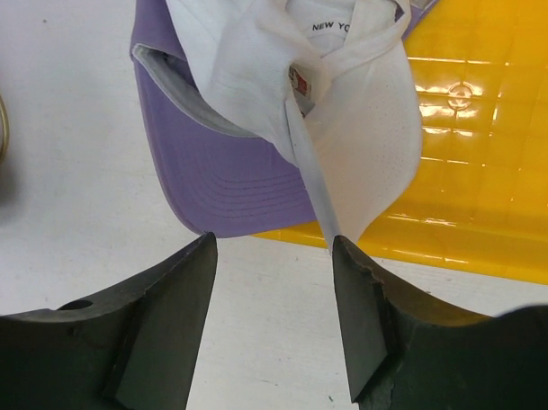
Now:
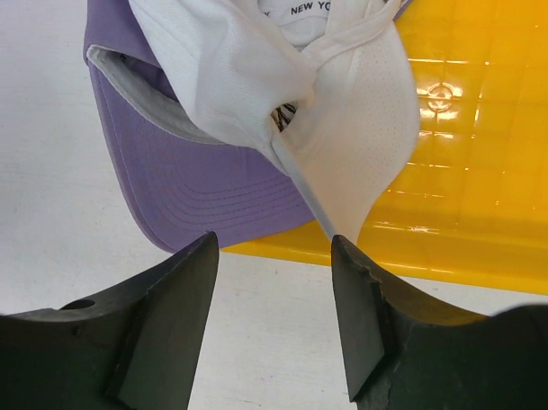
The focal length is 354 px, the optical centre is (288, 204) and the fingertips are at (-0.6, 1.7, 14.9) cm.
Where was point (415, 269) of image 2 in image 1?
[430, 258]
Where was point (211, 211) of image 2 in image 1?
[237, 199]
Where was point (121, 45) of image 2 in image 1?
[161, 44]
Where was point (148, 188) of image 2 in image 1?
[180, 174]
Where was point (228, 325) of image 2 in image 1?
[249, 307]
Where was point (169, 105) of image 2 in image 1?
[201, 100]
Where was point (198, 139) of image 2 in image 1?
[227, 132]
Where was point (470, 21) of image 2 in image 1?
[491, 22]
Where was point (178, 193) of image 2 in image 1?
[209, 181]
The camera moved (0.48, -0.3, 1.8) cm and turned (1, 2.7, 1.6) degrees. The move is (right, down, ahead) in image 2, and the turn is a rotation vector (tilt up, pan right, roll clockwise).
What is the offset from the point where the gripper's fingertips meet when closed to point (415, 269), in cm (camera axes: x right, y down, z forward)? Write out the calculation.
In image 1: (430, 258)
Lens distortion: small
Without the rotation = (430, 258) rotated by (-1, -2.7, -1.6) degrees = (413, 260)
Disparity in y = 260 - 269 = -9 px, too small to triangulate
Depth ≈ 24.5 cm
Right of the camera = (x - centre x) * depth / focal length = (415 - 288) * 24.5 / 354 = 8.8 cm
Down from the camera = (y - centre y) * depth / focal length = (269 - 204) * 24.5 / 354 = 4.5 cm
From the fingertips = (right, down, depth) - fingertips = (8.8, 4.5, 24.5) - (-0.6, 1.7, 14.9) = (9.4, 2.8, 9.6) cm
Between the fingers? no
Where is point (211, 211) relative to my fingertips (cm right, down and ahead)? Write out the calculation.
In image 1: (237, 199)
Lens distortion: small
Without the rotation = (237, 199) rotated by (-1, -2.7, -1.6) degrees = (220, 207)
Disparity in x = 220 - 211 = 9 px, too small to triangulate
Depth ≈ 23.3 cm
Right of the camera = (x - centre x) * depth / focal length = (211 - 288) * 23.3 / 354 = -5.1 cm
Down from the camera = (y - centre y) * depth / focal length = (211 - 204) * 23.3 / 354 = 0.5 cm
From the fingertips = (right, down, depth) - fingertips = (-5.1, 0.5, 23.3) - (-0.6, 1.7, 14.9) = (-4.5, -1.2, 8.4) cm
Between the fingers? no
